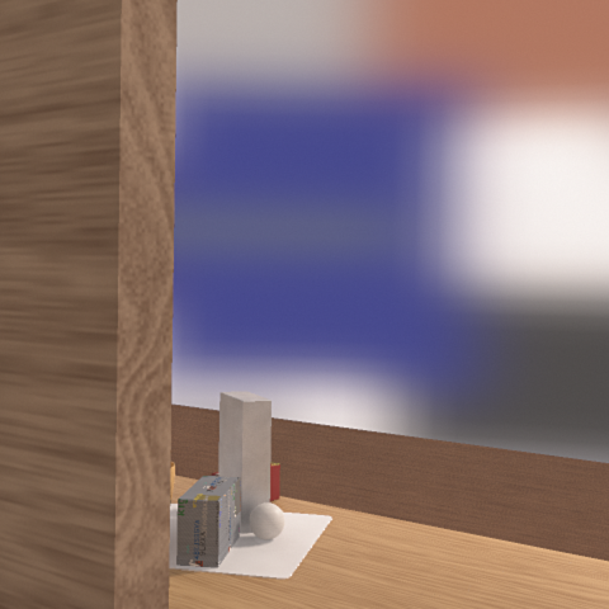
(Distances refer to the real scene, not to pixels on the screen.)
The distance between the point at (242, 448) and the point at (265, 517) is 8.2 cm.
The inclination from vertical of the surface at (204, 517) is 0°.
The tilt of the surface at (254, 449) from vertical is 0°.
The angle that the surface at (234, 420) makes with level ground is 90°.
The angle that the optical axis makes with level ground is 2°.
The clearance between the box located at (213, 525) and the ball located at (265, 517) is 1.1 cm.
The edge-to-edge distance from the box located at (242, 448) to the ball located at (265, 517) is 0.9 cm.
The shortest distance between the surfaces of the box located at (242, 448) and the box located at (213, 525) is 1.3 cm.
